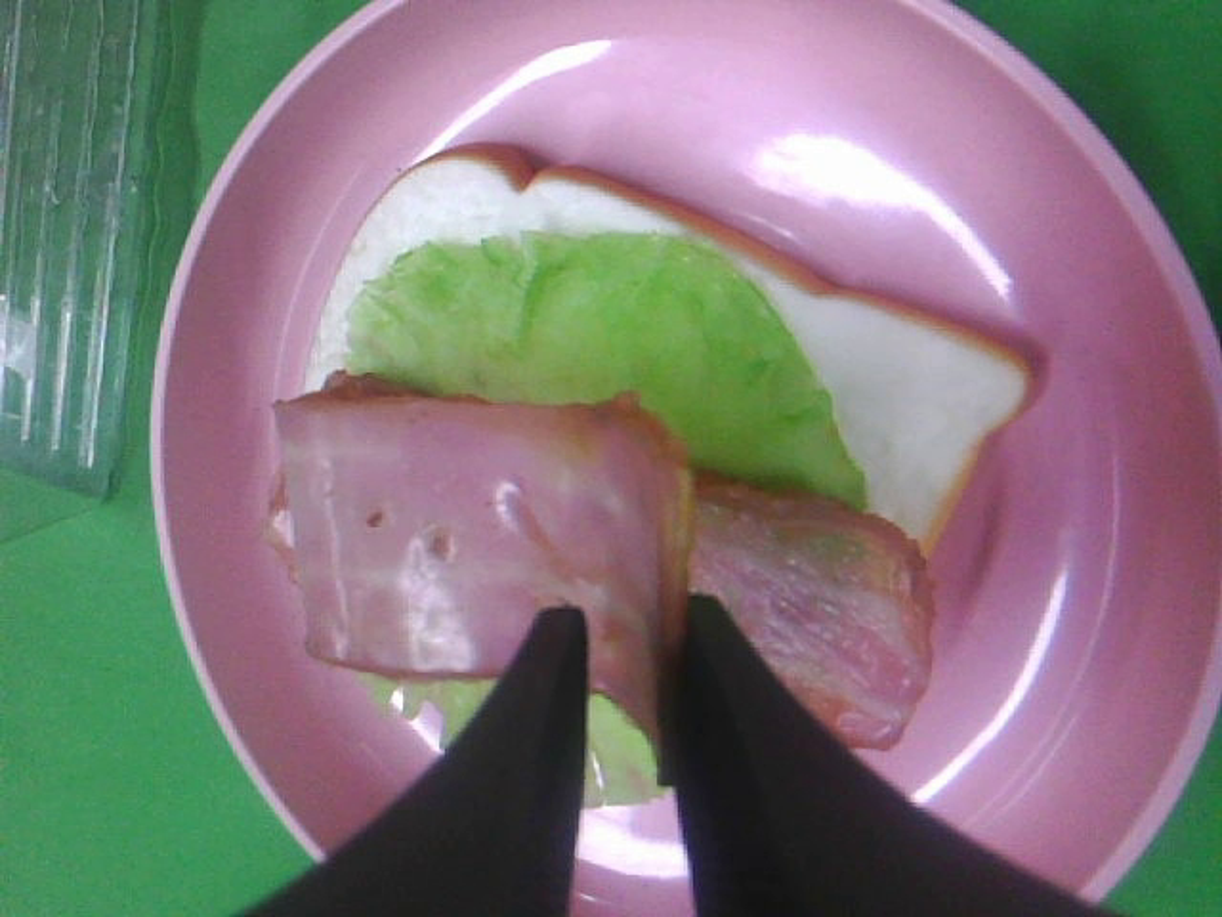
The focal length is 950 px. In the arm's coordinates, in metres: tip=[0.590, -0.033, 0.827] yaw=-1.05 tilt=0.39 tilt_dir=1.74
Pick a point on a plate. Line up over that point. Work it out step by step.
Plate: at (875, 138)
Going straight down, the gripper lands at: (614, 671)
Gap right in the picture ~ 0.019 m
Gap up in the picture ~ 0.070 m
Picture right, in the arm's axes = (cos(yaw), sin(yaw)) = (cos(-1.05), sin(-1.05)) = (0.498, -0.867)
Picture up, in the arm's axes = (-sin(yaw), cos(yaw)) = (0.867, 0.498)
Move = gap right * picture right + gap up * picture up = 0.019 * (0.498, -0.867) + 0.070 * (0.867, 0.498) = (0.070, 0.018) m
Target = tip + move = (0.590, -0.033) + (0.070, 0.018) = (0.660, -0.015) m
Distance to move = sqrt(0.070**2 + 0.018**2) = 0.072 m
Already lined up (within 0.02 m)? 0.072 >= 0.02, so no
